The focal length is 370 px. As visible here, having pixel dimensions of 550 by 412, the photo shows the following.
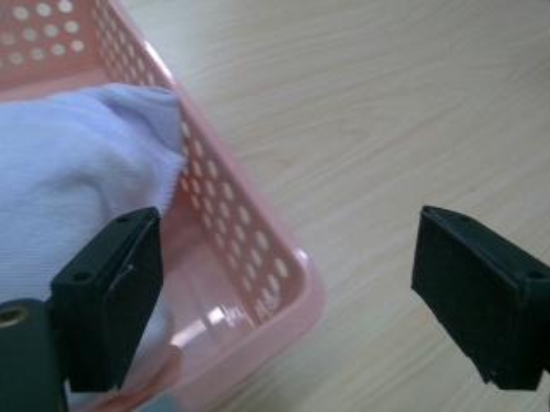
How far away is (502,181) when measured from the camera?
31.8 centimetres

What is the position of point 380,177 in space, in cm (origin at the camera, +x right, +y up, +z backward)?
(8.2, 2.2, -29.6)

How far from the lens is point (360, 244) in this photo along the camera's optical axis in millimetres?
258

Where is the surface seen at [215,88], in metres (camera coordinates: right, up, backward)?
(-0.052, 0.103, -0.324)

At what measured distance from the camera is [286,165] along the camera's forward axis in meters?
0.287

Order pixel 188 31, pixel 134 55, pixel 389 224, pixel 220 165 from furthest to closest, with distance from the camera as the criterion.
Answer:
pixel 188 31 > pixel 389 224 > pixel 134 55 > pixel 220 165

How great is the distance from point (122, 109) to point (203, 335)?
130 millimetres

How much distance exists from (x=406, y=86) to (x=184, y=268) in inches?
11.06

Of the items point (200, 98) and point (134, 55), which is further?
point (200, 98)

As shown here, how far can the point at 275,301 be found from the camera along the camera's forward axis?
0.180m

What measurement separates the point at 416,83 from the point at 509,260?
1.130 feet

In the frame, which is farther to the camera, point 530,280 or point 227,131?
point 227,131

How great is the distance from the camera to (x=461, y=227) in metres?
0.086

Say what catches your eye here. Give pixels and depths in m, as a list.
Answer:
- cloth [0, 198]: 0.131 m

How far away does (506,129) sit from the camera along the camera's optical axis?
0.359 m

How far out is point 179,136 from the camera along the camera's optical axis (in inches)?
7.69

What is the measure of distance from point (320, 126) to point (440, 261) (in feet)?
0.798

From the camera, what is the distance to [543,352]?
70mm
